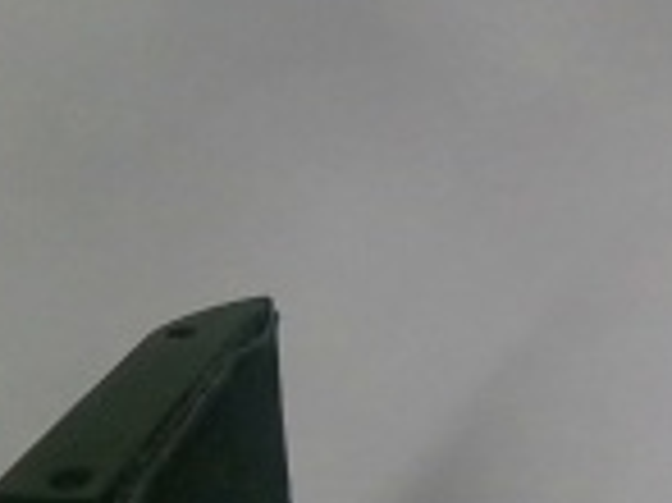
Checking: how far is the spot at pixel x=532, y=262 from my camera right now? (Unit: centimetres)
Roughly 17.7 cm.
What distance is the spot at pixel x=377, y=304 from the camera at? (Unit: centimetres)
Roughly 17.1 cm.
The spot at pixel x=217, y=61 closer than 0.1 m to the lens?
Nope.
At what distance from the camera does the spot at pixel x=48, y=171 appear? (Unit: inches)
Roughly 7.1 in.
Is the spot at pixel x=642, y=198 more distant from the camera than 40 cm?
Nope.
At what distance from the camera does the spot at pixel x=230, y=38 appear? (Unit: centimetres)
Roughly 20.1 cm.
